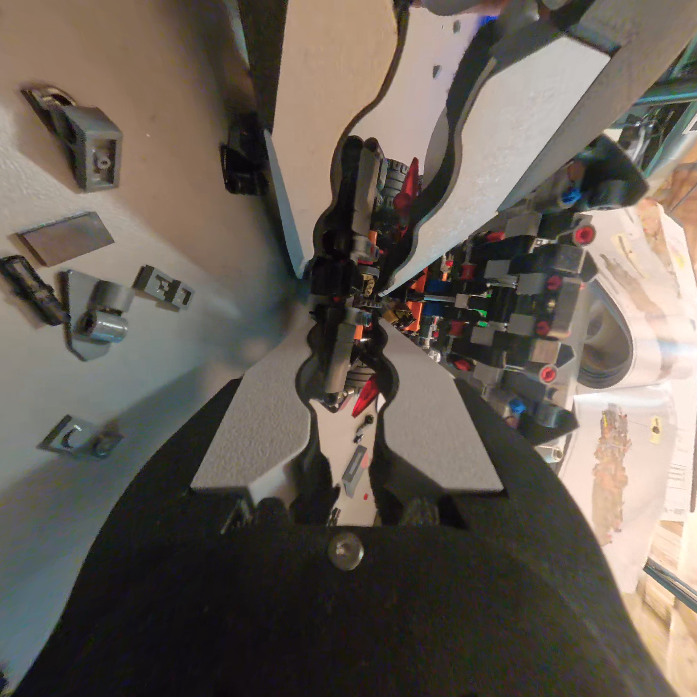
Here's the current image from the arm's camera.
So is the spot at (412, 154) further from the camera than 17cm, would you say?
yep
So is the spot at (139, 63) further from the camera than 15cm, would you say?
nope
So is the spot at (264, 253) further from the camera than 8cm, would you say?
yep
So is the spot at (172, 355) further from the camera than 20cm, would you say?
nope
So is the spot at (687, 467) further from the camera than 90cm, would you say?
nope
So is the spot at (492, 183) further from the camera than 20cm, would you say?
nope
